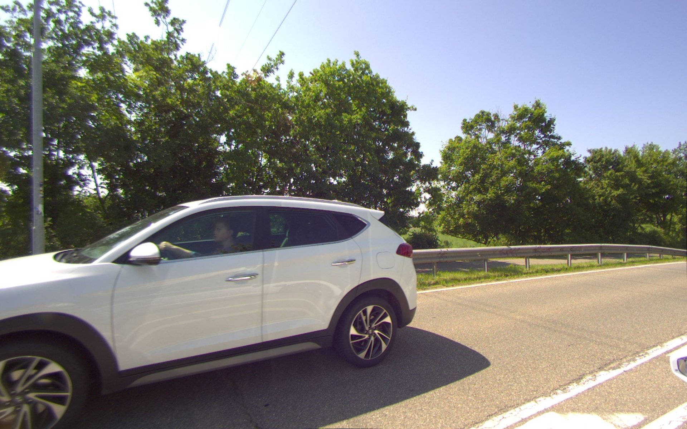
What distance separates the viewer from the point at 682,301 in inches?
261

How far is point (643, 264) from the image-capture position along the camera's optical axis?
12.2 meters

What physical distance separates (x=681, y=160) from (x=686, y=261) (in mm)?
25458

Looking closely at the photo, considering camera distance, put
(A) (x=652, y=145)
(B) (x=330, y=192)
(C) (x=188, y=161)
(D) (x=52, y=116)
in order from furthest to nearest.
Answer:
(A) (x=652, y=145) > (B) (x=330, y=192) > (C) (x=188, y=161) > (D) (x=52, y=116)

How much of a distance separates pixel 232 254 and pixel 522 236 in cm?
2333

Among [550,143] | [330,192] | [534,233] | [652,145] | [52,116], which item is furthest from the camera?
[652,145]

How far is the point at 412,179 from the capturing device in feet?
52.1

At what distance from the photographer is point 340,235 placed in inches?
140

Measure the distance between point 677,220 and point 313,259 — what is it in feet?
158

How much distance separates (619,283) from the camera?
8.45 metres

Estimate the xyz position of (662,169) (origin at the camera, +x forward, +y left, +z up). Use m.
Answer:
(31.98, -28.67, 4.15)

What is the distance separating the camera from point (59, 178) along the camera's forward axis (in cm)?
1061

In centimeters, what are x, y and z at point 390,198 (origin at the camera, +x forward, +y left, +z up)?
(1551, -197, 77)

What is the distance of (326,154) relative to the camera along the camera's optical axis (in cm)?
1285

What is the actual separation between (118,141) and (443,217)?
17068 millimetres

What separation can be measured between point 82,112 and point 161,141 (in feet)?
7.00

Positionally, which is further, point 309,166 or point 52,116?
point 309,166

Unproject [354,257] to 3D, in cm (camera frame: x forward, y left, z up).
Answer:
(351, -8, -39)

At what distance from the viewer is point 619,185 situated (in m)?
26.3

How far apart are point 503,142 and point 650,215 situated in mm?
18799

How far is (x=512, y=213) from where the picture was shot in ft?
67.0

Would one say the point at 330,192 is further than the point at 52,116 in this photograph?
Yes
